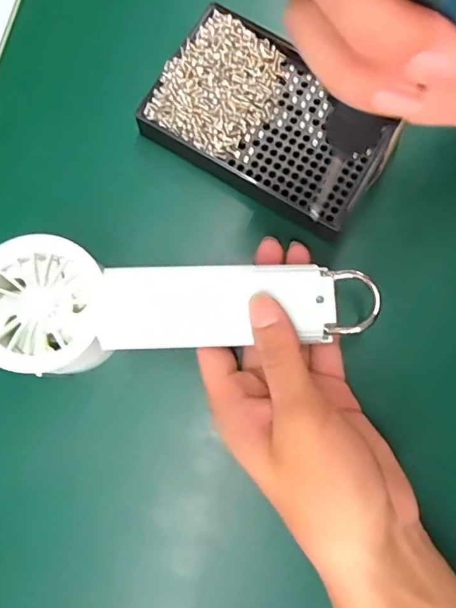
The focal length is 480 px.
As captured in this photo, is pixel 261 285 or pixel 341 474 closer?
pixel 341 474

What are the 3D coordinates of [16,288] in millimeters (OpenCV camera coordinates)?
(-101, -8, 233)

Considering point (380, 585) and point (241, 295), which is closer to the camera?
point (380, 585)

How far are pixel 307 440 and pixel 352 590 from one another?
60 millimetres

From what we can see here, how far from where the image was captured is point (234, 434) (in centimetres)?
22.7

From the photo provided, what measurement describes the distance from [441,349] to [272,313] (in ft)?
0.412

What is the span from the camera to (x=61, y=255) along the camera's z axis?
231 mm

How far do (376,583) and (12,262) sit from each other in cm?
21.0

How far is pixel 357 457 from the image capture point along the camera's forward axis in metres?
0.208

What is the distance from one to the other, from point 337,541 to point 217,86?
9.54 inches

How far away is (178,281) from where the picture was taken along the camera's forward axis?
0.821 ft

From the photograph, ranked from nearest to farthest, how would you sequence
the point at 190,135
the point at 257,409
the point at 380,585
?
the point at 380,585 → the point at 257,409 → the point at 190,135

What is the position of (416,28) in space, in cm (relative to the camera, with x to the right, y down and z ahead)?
(4.5, -6.6, 10.9)

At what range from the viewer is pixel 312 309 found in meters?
0.243

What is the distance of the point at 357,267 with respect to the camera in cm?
30.7

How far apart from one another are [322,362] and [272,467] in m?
0.071

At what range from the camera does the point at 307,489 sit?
20.2 cm

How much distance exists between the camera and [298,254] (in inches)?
10.60

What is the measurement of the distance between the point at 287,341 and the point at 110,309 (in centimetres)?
9.1

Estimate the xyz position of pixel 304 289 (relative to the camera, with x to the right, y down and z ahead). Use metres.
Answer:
(0.039, -0.008, 0.245)

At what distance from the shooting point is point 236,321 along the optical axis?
0.247 meters

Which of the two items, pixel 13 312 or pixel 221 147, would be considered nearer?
pixel 13 312

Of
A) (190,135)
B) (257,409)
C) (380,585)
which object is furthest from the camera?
(190,135)
